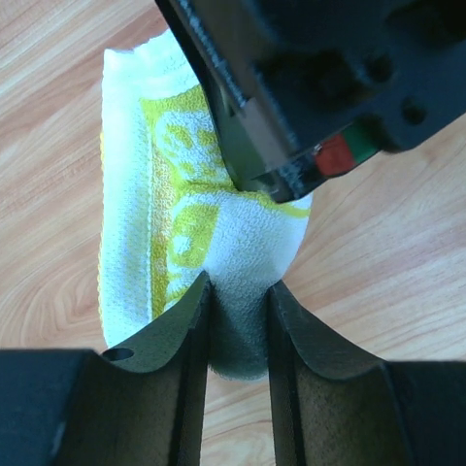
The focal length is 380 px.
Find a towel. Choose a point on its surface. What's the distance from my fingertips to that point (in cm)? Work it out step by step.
Where the fingertips would meet: at (239, 288), depth ≈ 14.9 cm
Towel: at (179, 220), depth ≈ 13.3 cm
Forward = object depth − fingertip depth = 13.3 − 14.9 = -1.6 cm
Right of the fingertips ≈ -2.1 cm
Down from the fingertips ≈ -2.6 cm
Straight-line distance = √(forward² + right² + down²) = √((-1.6)² + (-2.1)² + (-2.6)²) = 3.7 cm
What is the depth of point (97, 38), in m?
0.17
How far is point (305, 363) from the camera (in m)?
0.07
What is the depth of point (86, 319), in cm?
17.6
